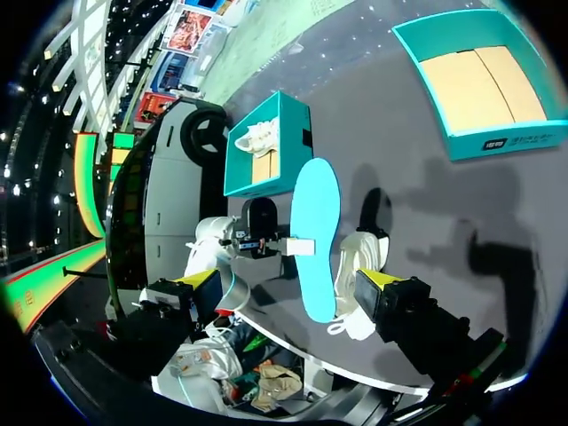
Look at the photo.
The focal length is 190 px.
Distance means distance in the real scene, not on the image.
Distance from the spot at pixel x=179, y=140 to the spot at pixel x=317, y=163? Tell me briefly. Somewhere around 2.781 meters.
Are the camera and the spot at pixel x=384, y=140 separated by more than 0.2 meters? Yes.
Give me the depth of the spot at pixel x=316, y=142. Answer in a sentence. That's 0.582 meters.
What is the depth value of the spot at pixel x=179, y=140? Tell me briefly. About 2.336 meters from the camera.
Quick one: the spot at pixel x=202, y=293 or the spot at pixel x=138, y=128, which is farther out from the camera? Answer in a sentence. The farther one is the spot at pixel x=138, y=128.
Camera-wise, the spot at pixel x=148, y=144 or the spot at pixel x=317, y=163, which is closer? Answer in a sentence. The spot at pixel x=317, y=163 is the nearer one.
